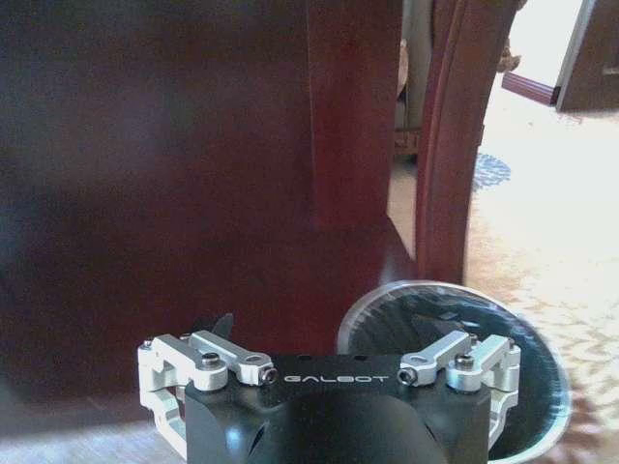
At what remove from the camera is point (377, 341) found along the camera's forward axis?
0.48 metres

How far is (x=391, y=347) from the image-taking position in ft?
1.60

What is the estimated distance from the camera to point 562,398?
343mm
